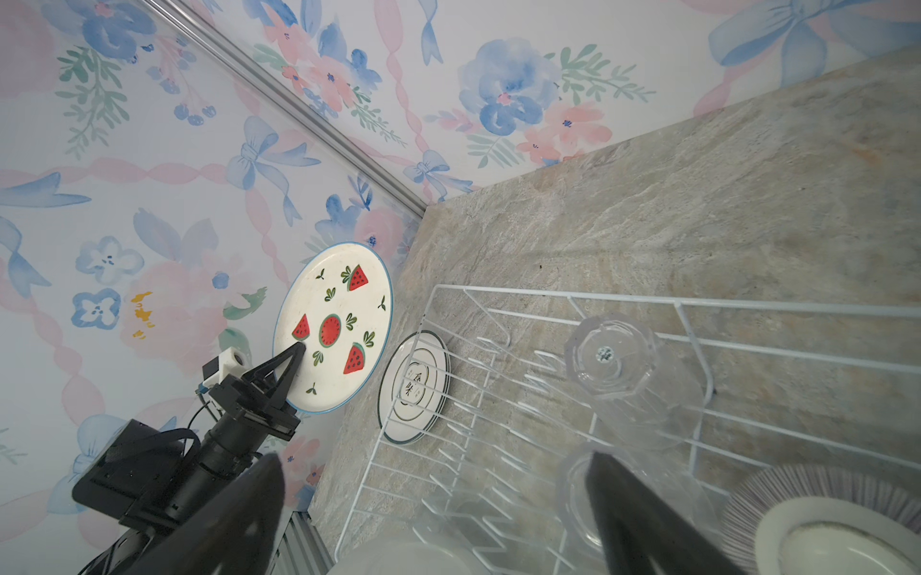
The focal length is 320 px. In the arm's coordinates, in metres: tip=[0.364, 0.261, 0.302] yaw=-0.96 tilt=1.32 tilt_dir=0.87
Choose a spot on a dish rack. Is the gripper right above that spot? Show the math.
Dish rack: at (807, 372)
Spot straight below the gripper: (698, 549)
Error right in the image ≈ 0.117 m
Error up in the image ≈ 0.091 m
Image right, in the arm's axes = (cos(yaw), sin(yaw)) = (cos(-0.96), sin(-0.96)) = (0.574, -0.819)
Image up, in the arm's axes = (-sin(yaw), cos(yaw)) = (0.819, 0.574)
Move = error right × image right + error up × image up = 0.117 × (0.574, -0.819) + 0.091 × (0.819, 0.574) = (0.142, -0.044) m
Target = tip + move = (0.364, 0.261) + (0.142, -0.044) = (0.506, 0.217) m
Length of the move = √(0.142² + (-0.044)²) = 0.149 m
Lined up (within 0.02 m)? 0.149 ≥ 0.02, so no
